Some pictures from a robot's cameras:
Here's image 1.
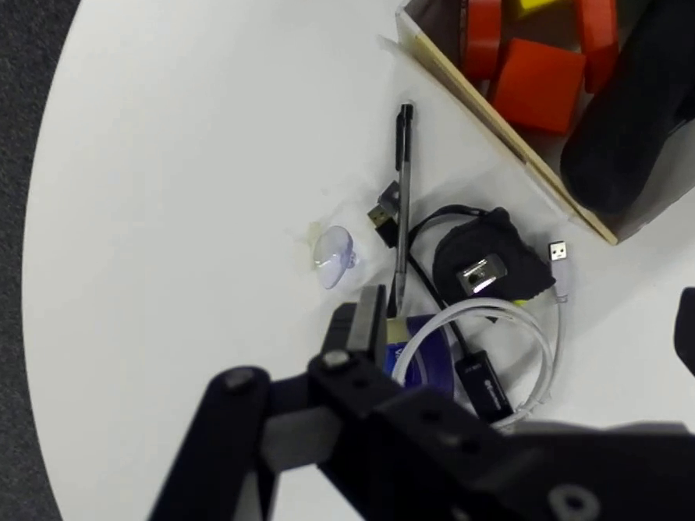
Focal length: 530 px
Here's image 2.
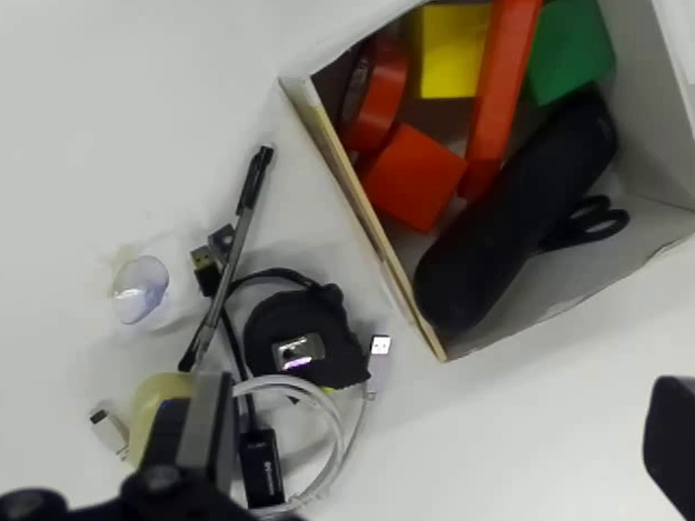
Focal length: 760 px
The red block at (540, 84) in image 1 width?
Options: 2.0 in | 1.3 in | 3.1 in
2.0 in
